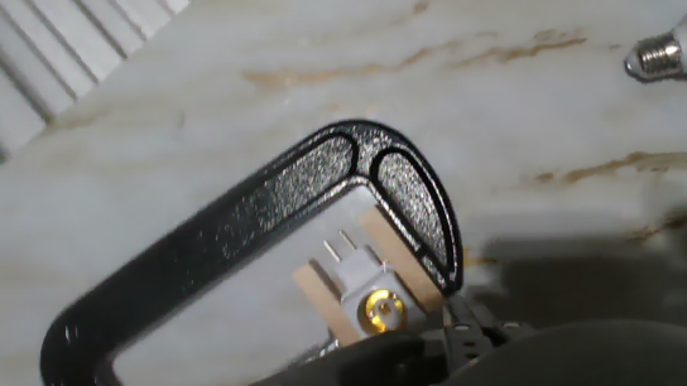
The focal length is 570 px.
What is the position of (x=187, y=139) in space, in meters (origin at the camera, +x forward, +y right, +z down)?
(0.400, -0.108, -0.037)

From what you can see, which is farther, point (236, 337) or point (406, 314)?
point (236, 337)

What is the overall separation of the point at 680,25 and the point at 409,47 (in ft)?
0.54

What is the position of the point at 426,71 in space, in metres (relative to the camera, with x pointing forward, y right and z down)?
(0.381, 0.056, -0.082)

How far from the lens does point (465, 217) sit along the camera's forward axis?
1.234 feet

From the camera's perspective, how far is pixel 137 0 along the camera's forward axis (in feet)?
1.34

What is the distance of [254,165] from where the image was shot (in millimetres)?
393

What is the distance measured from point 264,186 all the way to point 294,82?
74 mm

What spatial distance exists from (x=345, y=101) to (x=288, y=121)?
0.135 ft

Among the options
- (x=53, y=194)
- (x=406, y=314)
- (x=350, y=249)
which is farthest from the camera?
(x=53, y=194)

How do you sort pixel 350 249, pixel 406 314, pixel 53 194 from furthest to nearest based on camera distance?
pixel 53 194
pixel 350 249
pixel 406 314

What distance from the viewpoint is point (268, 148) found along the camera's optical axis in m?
0.39

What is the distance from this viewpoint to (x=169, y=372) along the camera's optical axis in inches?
15.59

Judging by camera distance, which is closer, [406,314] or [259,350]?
[406,314]

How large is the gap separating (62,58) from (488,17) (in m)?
0.30

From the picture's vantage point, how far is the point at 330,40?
1.277ft

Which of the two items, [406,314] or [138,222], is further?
[138,222]

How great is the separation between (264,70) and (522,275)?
0.728 feet

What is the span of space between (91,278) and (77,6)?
0.628ft

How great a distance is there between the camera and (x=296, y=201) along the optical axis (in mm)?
378

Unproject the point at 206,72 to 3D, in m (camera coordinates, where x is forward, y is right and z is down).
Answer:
(0.400, -0.095, -0.084)

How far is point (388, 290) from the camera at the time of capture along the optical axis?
1.166 ft

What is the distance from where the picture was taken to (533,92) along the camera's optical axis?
37.2cm
